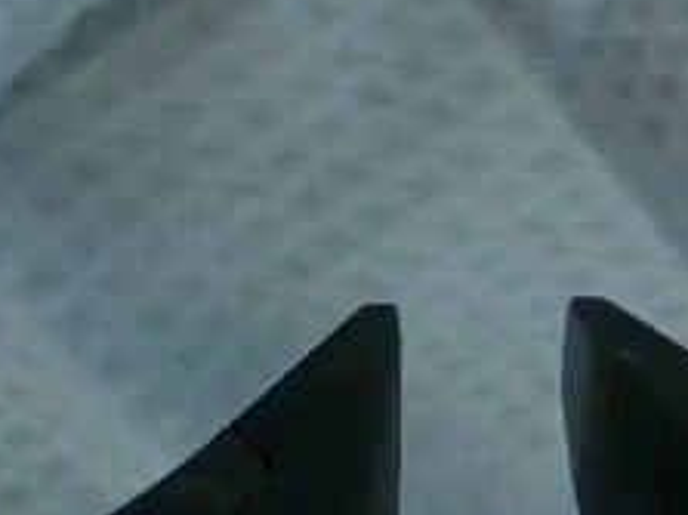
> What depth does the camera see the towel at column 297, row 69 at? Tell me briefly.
Roughly 13cm.
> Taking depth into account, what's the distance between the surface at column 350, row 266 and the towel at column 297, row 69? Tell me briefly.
Looks like 3cm.
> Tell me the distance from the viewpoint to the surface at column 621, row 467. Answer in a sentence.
I'd estimate 8cm.
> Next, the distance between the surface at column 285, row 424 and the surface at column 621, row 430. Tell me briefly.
Looks like 3cm.
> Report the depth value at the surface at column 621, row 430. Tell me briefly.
8cm.
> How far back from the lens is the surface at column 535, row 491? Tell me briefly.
15cm or so.
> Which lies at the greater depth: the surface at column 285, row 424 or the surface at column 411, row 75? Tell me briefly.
Looks like the surface at column 411, row 75.
